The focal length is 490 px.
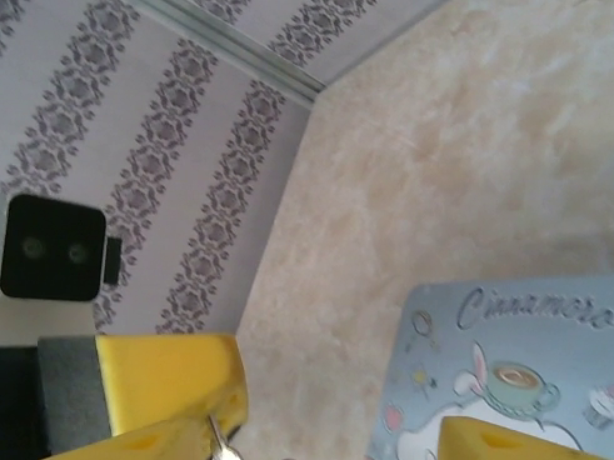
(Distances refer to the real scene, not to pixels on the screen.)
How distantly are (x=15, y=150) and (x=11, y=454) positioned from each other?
645mm

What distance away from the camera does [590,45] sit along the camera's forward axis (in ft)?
1.158

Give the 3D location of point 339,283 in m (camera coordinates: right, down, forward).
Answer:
(0.035, 0.058, 0.534)

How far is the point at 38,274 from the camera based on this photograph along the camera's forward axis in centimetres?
19.2

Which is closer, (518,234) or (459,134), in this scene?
(518,234)

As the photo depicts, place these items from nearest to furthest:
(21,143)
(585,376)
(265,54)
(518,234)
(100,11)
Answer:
1. (585,376)
2. (518,234)
3. (21,143)
4. (100,11)
5. (265,54)

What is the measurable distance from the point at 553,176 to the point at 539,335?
0.167 metres

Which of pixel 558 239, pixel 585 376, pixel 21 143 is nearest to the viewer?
pixel 585 376

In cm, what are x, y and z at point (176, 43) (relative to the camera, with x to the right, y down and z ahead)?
(-21.0, -30.2, 81.4)

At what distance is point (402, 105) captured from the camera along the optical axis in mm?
570

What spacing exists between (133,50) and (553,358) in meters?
0.768

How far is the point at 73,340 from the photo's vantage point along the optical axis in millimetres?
152

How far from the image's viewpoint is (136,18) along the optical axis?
2.586 ft

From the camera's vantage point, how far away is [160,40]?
80.2cm

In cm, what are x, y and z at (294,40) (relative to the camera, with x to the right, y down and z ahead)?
(-2.0, -30.4, 80.6)

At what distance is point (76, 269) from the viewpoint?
20.5 cm

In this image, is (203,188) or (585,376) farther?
(203,188)

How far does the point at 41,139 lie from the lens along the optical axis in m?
0.710

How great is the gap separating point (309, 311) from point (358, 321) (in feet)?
0.341

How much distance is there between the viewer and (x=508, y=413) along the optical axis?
0.674 ft

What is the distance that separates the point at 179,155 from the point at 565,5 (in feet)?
1.905

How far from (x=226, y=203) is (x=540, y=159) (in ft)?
1.849

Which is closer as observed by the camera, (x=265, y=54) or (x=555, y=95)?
(x=555, y=95)
